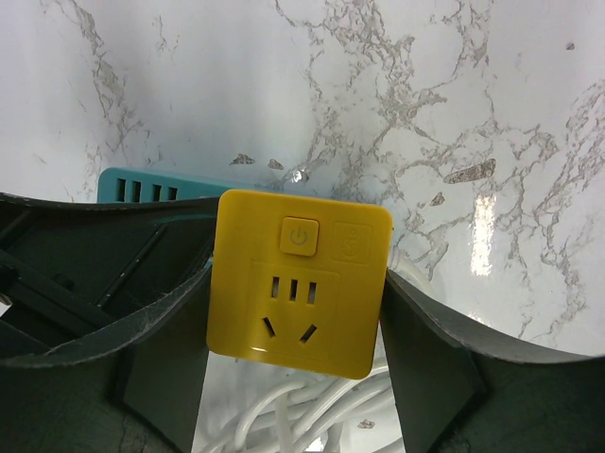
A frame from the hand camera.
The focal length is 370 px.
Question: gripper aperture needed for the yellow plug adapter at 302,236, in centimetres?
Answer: Something like 5.8 cm.

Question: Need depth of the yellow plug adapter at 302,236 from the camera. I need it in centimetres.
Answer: Close to 12.4 cm.

